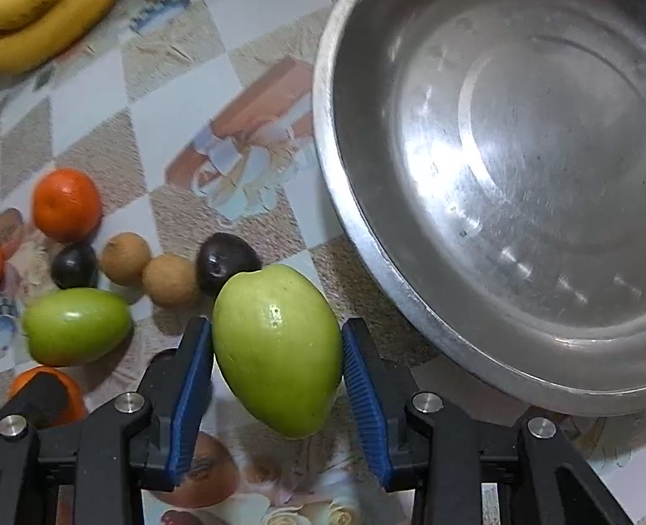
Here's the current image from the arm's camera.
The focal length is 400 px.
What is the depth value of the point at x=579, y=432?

about 12.9 centimetres

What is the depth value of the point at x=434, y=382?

about 14.7 centimetres

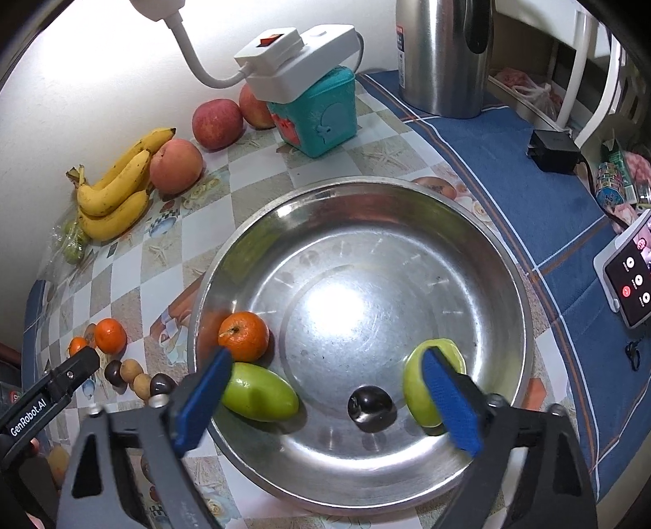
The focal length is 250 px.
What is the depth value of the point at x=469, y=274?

about 16.6 centimetres

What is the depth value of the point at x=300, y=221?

about 20.1 centimetres

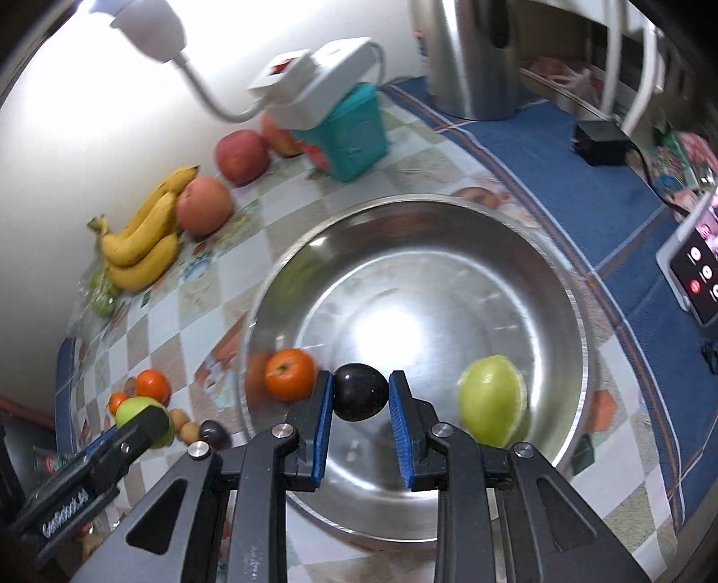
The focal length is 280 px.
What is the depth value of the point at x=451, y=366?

about 17.3 centimetres

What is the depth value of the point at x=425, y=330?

about 18.7 centimetres

